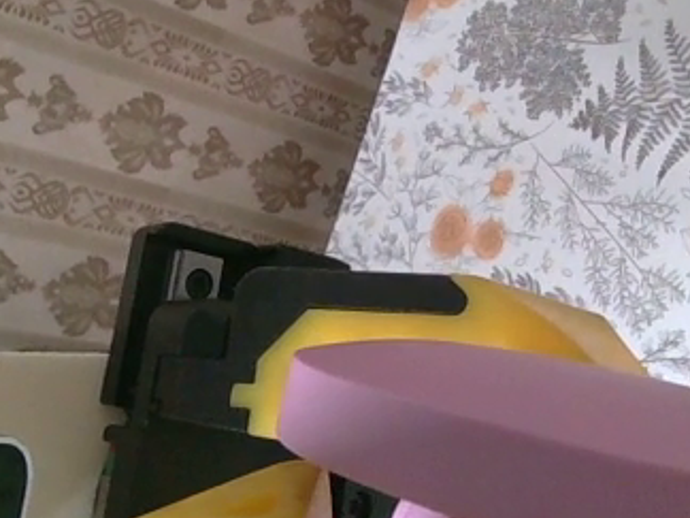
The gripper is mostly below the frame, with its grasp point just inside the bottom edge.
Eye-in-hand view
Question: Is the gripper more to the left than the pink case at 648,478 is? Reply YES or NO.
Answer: YES.

